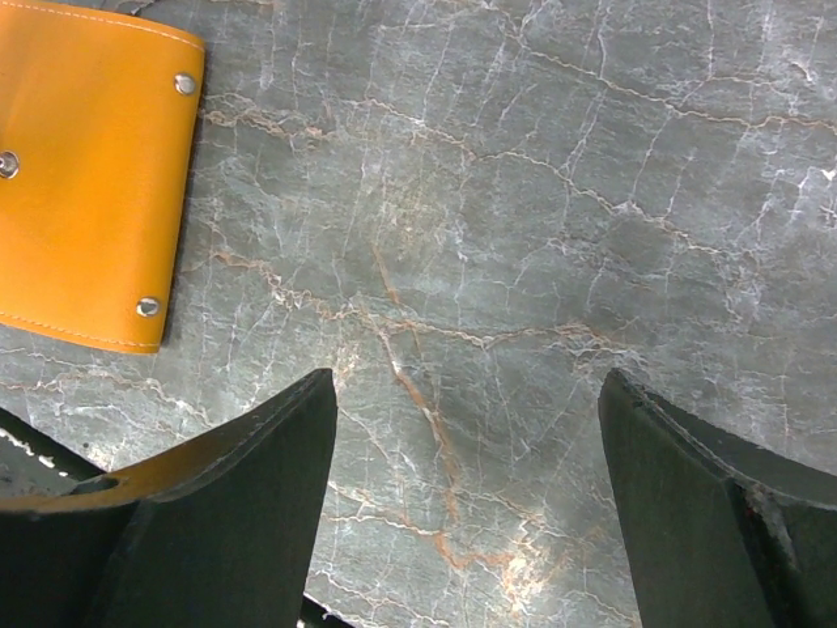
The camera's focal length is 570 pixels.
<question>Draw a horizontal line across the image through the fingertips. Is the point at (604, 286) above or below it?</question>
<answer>Above.</answer>
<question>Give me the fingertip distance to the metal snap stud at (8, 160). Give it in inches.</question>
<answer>Approximately 6.6 in.</answer>
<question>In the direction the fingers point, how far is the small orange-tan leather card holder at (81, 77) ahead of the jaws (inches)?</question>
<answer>Approximately 3.4 in.</answer>
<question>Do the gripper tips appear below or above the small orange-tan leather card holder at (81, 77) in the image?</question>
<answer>Below.</answer>
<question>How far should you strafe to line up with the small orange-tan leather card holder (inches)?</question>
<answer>4.8 in left.</answer>
